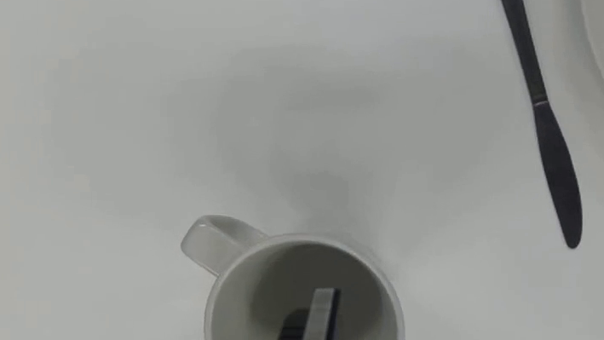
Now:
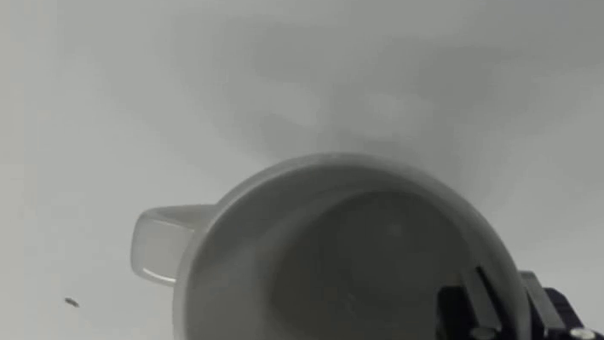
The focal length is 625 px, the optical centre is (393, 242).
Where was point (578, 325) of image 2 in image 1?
on the gripper
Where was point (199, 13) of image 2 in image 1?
[261, 234]
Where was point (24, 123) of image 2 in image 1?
[143, 333]
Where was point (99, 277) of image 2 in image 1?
out of view
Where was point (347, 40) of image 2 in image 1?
[370, 234]
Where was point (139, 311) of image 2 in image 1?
out of view
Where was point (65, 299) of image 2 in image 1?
out of view
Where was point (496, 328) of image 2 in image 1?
on the gripper
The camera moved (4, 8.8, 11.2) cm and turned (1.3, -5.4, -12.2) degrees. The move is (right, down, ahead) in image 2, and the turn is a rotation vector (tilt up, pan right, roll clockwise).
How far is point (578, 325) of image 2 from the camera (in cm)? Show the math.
Same point in image 1: it moves with the camera, so can't triangulate
Depth ~ 14.2 cm
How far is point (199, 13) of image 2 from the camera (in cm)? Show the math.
Same point in image 1: (261, 234)
Lens distortion: small
Without the rotation = (261, 234) rotated by (-1.3, 5.4, 12.2) degrees = (324, 227)
Shift in y = 227 - 13 = 214 px
Pixels from centre = 227 - 242 = -15 px
Depth = (focal length * move down - pixels from centre * move ahead) / shift = (625 * 8.8 - (-15) * 11.2) / 214 = (5500 - (-168)) / 214 = 5668 / 214 = 26.5 cm
